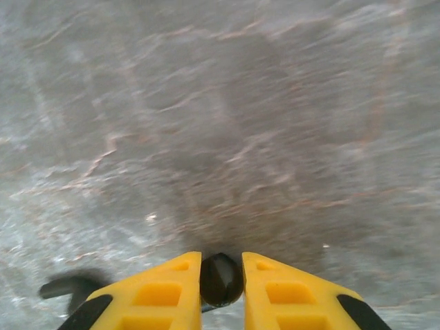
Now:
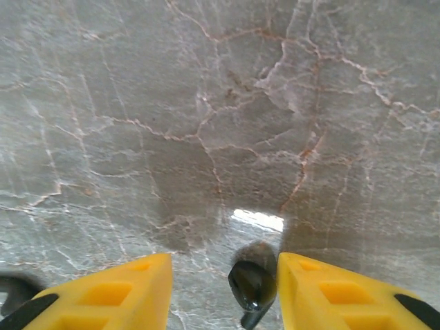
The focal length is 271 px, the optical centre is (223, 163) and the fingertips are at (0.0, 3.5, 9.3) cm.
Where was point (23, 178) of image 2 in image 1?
[73, 144]
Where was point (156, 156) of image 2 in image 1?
[217, 65]
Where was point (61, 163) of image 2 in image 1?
[110, 112]
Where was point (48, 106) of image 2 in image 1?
[89, 46]
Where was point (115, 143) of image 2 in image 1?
[167, 65]
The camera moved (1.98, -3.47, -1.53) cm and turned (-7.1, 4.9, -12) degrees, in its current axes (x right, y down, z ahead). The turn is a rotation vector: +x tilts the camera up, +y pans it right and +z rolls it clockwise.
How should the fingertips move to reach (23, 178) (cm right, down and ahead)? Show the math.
Match in image 1: (73, 144)
Lens distortion: small
Corrected for the turn = (73, 144) rotated by (7.1, -4.9, 12) degrees = (49, 72)
Parallax in y = 72 - 178 = -106 px
Pixels from centre = 72 - 163 = -91 px
Depth = (focal length · move down - pixels from centre · move ahead) / parallax = (271 · (-3.47) - (-91) · (-1.53)) / (-106) = (-940.37 - 139.23) / (-106) = -1079.6 / (-106) = 10.2 cm
Right of the camera = (x - centre x) · depth / focal length = (23 - 223) · 10.2 / 271 = -7.5 cm
Down from the camera = (y - centre y) · depth / focal length = (178 - 163) · 10.2 / 271 = 0.6 cm
Offset = (right, down, depth) - fingertips = (-7.5, 0.6, 10.2) - (0.0, 3.5, 9.3) = (-7.5, -2.9, 0.9) cm
Between the fingers? no
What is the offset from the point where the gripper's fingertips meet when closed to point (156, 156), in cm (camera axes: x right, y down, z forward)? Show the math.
Match in image 1: (217, 65)
Lens distortion: small
Corrected for the turn = (217, 65) rotated by (7.1, -4.9, 12) degrees = (218, 23)
Parallax in y = 23 - 156 = -133 px
Pixels from centre = 23 - 163 = -140 px
Depth = (focal length · move down - pixels from centre · move ahead) / parallax = (271 · (-3.47) - (-140) · (-1.53)) / (-133) = (-940.37 - 214.2) / (-133) = -1154.57 / (-133) = 8.7 cm
Right of the camera = (x - centre x) · depth / focal length = (156 - 223) · 8.7 / 271 = -2.2 cm
Down from the camera = (y - centre y) · depth / focal length = (156 - 163) · 8.7 / 271 = -0.2 cm
Offset = (right, down, depth) - fingertips = (-2.2, -0.2, 8.7) - (0.0, 3.5, 9.3) = (-2.2, -3.7, -0.6) cm
Between the fingers? no
